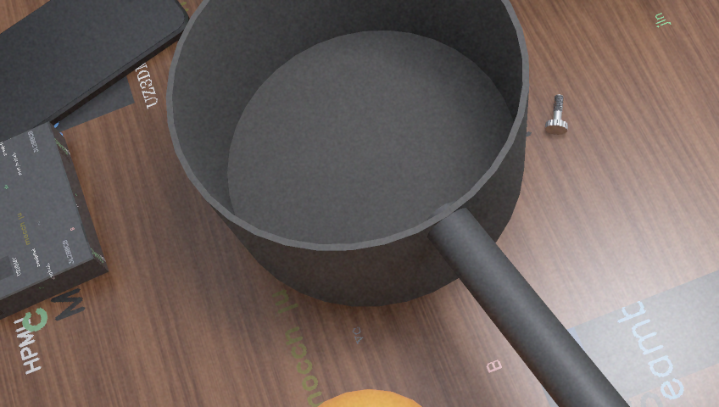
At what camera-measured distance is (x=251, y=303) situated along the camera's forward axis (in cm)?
55.7

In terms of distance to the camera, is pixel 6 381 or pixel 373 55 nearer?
pixel 6 381

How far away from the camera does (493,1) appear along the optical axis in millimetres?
504

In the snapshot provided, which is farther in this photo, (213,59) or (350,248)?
(213,59)

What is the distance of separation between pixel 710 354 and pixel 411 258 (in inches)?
6.16

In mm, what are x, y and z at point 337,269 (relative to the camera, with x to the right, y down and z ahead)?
(-10, 30, 486)

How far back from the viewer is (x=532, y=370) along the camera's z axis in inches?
16.64

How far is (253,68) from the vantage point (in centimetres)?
58.4

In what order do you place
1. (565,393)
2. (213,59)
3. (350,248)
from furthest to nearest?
1. (213,59)
2. (350,248)
3. (565,393)

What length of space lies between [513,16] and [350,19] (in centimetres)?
12.9

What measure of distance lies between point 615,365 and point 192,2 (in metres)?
0.322

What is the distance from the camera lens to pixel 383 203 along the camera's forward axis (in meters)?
0.563

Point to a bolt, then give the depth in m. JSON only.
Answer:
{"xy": [557, 120], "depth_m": 0.557}

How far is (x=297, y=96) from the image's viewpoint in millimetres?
594

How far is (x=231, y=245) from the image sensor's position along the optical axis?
22.47 inches

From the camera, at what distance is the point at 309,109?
59.0 cm

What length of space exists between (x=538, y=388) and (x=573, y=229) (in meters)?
0.085

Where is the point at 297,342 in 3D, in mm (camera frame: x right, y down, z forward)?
(-32, 71, 545)
